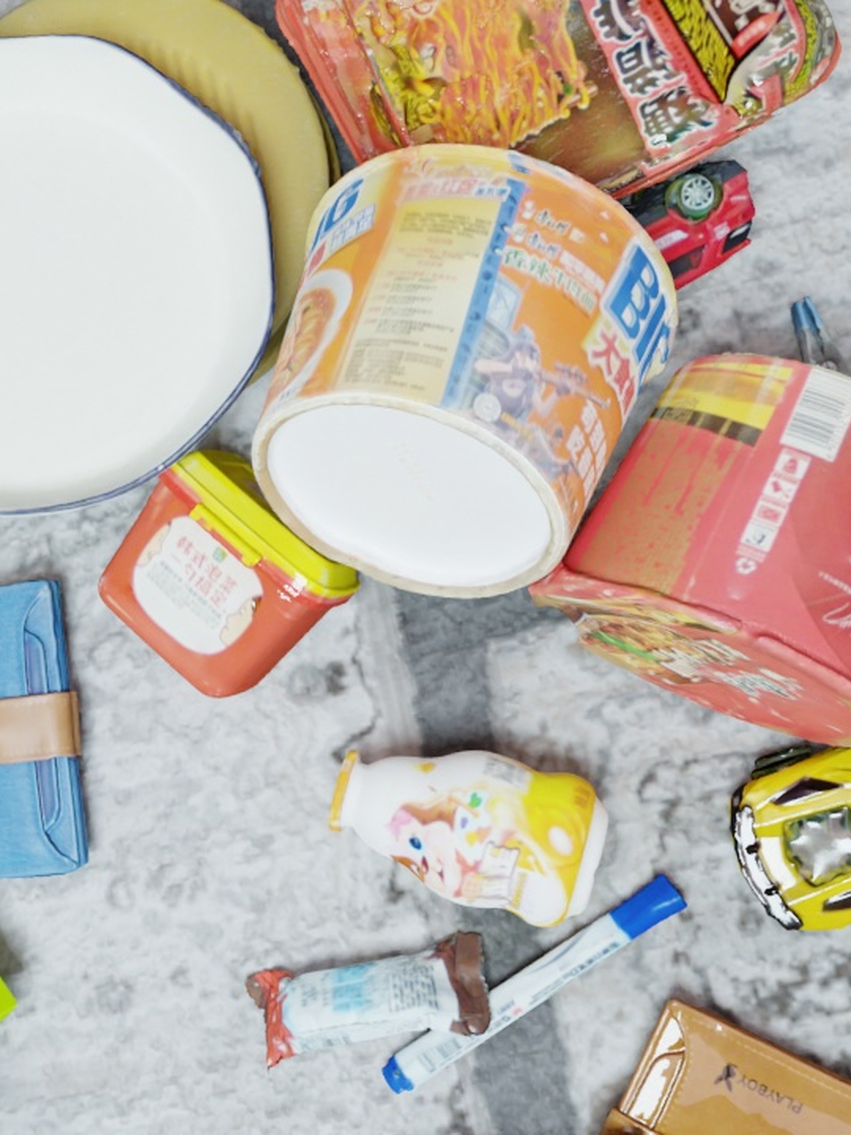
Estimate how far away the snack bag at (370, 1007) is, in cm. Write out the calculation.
Edge pixels: (251, 998), (483, 962)
True span ≈ 9.9 cm
Span in pixels = √((483 - 251)² + (998 - 962)²) = 235 px
Focal length ≈ 1450 px
Depth = focal length × true span / span in pixels = 1450 × 9.9 / 235 = 61.1 cm
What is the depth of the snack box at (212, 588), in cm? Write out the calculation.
Edge pixels: (151, 491), (299, 641)
True span ≈ 9.0 cm
Span in pixels = √((299 - 151)² + (641 - 491)²) = 211 px
Depth = focal length × true span / span in pixels = 1450 × 9.0 / 211 = 61.8 cm
